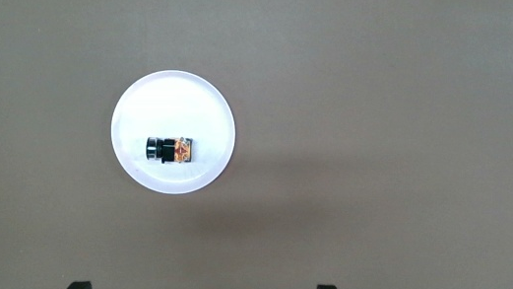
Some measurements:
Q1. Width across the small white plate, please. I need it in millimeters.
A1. 185 millimeters

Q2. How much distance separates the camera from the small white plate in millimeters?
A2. 577 millimeters

